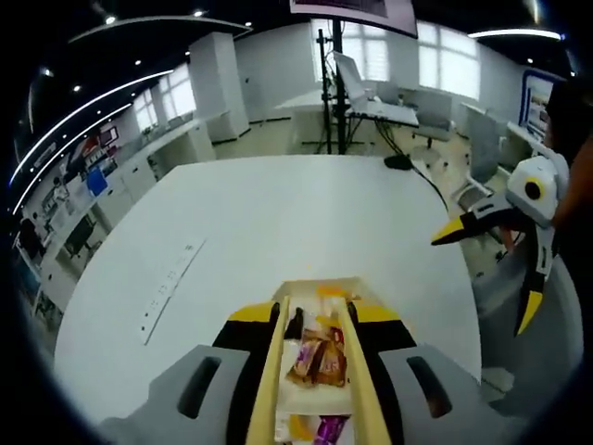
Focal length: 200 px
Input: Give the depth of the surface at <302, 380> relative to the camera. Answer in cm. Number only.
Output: 18.5
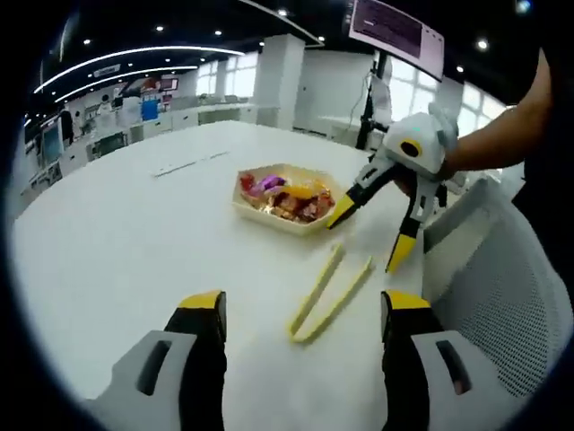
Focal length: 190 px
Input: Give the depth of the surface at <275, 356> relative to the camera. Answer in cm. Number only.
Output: 13.2
